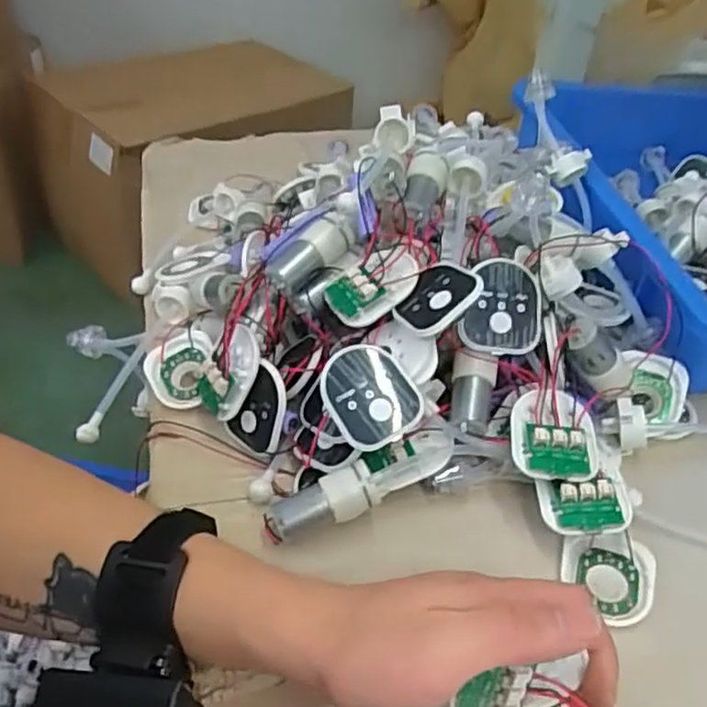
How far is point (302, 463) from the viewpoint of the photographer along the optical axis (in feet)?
1.399

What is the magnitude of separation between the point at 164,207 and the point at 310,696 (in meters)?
0.482

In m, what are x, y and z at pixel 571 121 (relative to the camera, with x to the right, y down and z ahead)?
(0.232, -0.247, 0.746)

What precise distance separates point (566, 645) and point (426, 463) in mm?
161

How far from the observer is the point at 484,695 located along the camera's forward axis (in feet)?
0.933

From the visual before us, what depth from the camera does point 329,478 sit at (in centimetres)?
39.4

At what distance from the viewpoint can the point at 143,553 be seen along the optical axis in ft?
1.010

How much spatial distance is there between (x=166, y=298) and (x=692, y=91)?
61.7cm

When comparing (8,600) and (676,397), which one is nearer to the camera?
(8,600)

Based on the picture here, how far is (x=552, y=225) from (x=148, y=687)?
1.213 ft

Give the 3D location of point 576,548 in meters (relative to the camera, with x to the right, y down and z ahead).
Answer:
(0.127, 0.111, 0.398)

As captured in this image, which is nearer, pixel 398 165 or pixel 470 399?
pixel 470 399

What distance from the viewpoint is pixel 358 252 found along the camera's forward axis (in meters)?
0.470

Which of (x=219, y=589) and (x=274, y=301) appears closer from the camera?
(x=219, y=589)

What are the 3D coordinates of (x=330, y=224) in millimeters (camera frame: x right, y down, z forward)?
(-15, -84, 453)

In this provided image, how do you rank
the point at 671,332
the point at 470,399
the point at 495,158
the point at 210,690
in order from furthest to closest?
1. the point at 495,158
2. the point at 671,332
3. the point at 470,399
4. the point at 210,690

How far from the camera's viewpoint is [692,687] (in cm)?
34.2

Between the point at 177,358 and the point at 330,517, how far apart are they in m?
0.170

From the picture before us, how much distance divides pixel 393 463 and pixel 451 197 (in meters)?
0.198

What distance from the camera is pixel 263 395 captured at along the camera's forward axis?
16.99 inches

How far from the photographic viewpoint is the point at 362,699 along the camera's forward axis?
259 millimetres

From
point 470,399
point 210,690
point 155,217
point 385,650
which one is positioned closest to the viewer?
point 385,650

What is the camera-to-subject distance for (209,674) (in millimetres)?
334
